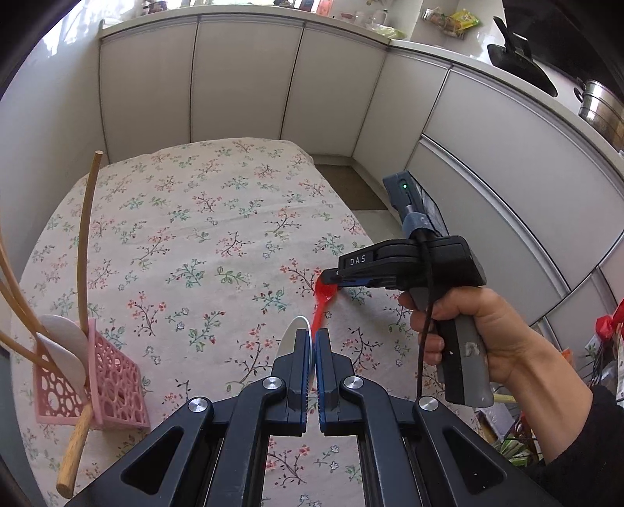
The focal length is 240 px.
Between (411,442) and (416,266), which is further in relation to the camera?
(416,266)

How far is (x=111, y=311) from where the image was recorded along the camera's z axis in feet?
0.702

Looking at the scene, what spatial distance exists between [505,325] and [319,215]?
1.079ft

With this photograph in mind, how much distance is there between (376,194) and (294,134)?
1.625 feet

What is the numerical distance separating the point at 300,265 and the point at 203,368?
0.180m

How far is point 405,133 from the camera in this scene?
0.799 metres

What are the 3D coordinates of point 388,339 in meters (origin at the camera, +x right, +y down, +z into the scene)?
(0.093, 0.082, 0.283)

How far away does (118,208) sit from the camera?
31.5cm

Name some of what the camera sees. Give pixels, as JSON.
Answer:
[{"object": "white spoon", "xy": [290, 338]}]

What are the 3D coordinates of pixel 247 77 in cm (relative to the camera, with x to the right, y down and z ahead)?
(-25.6, -76.8, 68.1)

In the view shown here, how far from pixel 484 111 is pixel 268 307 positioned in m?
0.805

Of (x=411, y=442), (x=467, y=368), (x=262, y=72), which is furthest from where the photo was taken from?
(x=262, y=72)

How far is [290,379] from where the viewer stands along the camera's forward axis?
84 millimetres

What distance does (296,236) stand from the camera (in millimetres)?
354

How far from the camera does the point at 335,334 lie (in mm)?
273

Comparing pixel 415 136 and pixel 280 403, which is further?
pixel 415 136

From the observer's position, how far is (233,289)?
27.9 cm

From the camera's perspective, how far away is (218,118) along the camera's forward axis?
0.782 m
